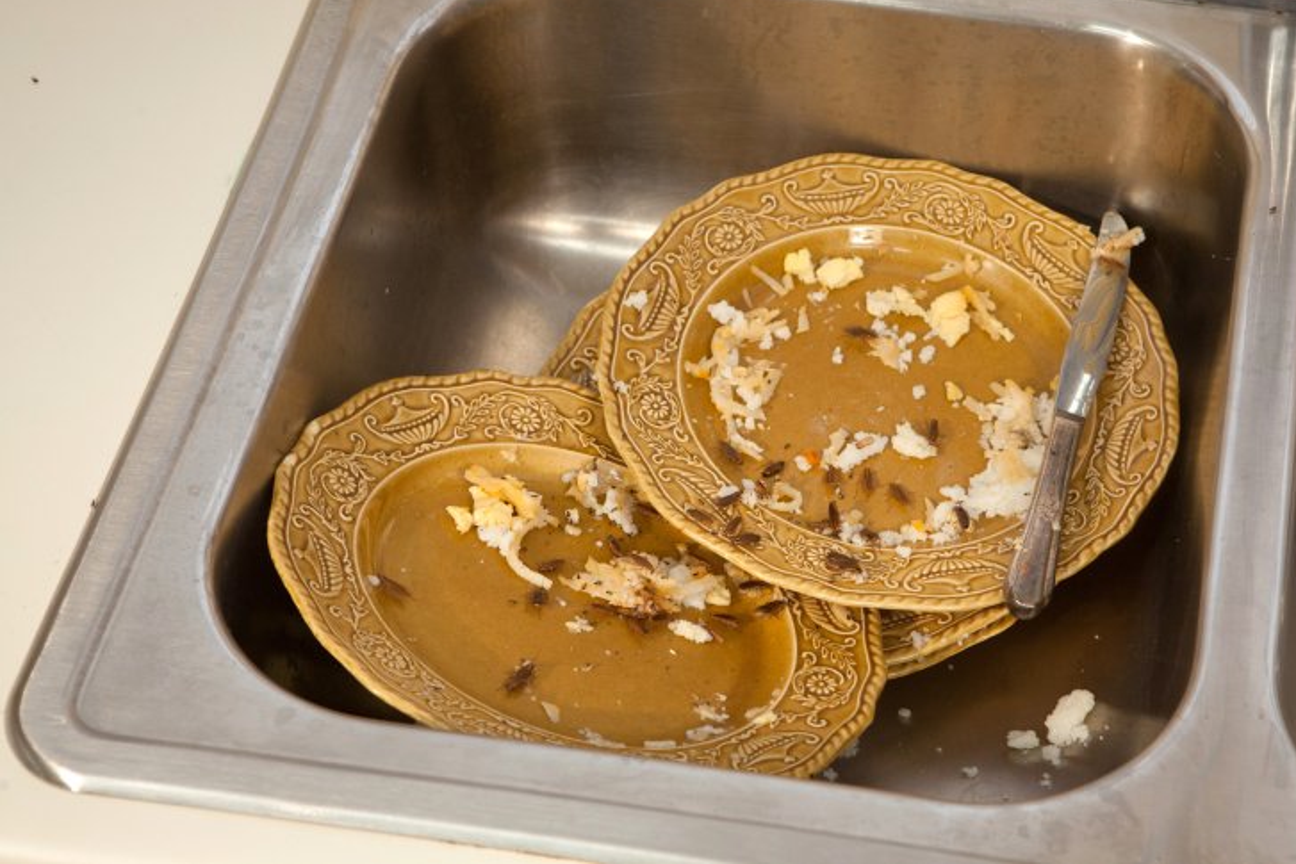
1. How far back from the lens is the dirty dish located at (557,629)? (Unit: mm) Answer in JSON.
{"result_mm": 1053}
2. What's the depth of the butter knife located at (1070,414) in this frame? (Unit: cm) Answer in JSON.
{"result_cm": 107.4}
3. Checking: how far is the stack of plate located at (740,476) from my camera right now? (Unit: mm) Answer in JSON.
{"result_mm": 1087}
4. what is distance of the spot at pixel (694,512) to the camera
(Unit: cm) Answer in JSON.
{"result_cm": 105.7}
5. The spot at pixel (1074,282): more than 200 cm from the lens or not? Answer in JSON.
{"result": false}
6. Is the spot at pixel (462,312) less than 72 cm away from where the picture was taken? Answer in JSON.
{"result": false}
